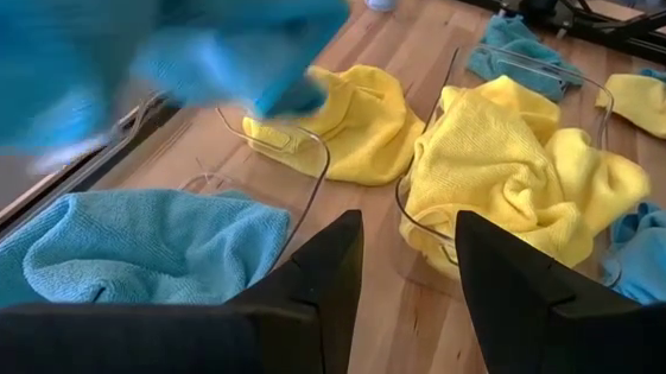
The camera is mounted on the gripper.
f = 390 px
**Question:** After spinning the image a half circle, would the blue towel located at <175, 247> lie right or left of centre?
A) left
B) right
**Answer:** B) right

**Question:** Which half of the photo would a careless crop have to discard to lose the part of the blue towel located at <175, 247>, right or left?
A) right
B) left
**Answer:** B) left

